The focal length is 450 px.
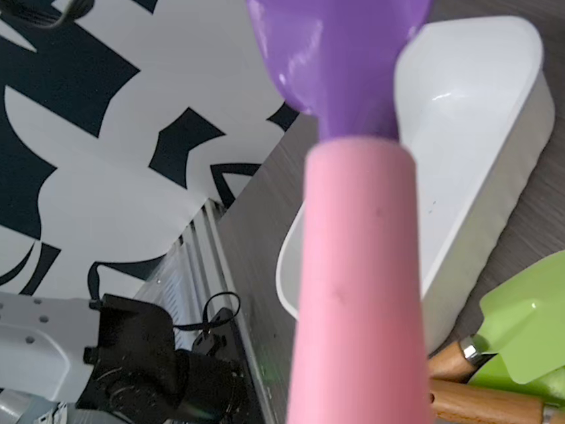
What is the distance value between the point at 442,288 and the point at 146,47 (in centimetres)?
47.3

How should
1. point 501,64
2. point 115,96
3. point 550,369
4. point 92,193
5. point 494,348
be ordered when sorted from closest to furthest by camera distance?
point 550,369 < point 494,348 < point 501,64 < point 115,96 < point 92,193

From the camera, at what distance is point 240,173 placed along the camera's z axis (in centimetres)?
70.0

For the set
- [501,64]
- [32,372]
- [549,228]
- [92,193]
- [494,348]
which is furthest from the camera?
[92,193]

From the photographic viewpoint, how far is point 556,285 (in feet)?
0.797

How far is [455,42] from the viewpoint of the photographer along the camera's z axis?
1.135 feet

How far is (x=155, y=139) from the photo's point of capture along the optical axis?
65.5cm

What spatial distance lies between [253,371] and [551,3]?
412 millimetres

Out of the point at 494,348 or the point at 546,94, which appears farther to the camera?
the point at 546,94

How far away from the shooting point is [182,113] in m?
0.643

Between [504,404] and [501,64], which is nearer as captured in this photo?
[504,404]

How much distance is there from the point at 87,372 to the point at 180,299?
0.289 m

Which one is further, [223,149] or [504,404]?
[223,149]

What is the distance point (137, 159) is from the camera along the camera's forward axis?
2.180 ft

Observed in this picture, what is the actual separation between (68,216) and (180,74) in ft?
0.805

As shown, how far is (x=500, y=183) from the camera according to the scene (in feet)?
0.887

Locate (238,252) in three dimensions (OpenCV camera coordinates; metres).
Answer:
(-0.051, 0.050, 0.584)

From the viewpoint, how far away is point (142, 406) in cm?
37.9

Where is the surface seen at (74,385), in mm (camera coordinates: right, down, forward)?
(-153, 124, 359)

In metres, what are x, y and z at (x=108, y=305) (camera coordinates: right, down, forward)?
(-0.143, 0.077, 0.408)

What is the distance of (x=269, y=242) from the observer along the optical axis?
1.769ft

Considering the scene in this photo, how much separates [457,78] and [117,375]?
1.162ft

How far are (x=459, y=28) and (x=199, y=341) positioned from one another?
415 mm
